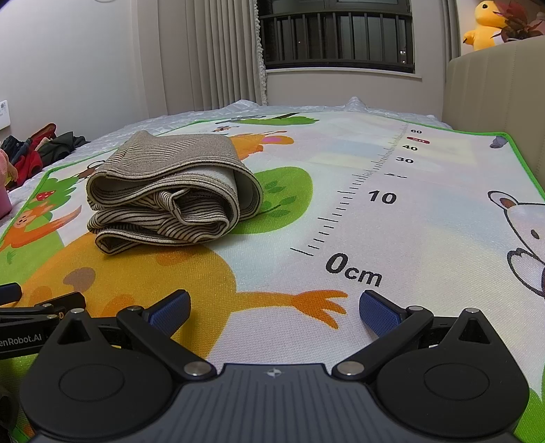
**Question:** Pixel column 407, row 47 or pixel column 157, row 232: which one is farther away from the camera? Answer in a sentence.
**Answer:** Pixel column 407, row 47 is deeper.

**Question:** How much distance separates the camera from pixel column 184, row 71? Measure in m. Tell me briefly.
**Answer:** Around 2.01 m.

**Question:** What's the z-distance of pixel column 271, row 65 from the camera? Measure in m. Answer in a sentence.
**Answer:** It's about 2.07 m away.

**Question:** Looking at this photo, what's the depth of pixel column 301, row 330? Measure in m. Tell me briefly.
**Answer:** 0.14 m from the camera.

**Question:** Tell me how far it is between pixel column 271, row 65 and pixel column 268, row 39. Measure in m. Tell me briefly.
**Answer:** Approximately 0.29 m.

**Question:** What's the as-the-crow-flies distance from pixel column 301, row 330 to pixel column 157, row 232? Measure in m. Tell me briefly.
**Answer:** ~0.15 m

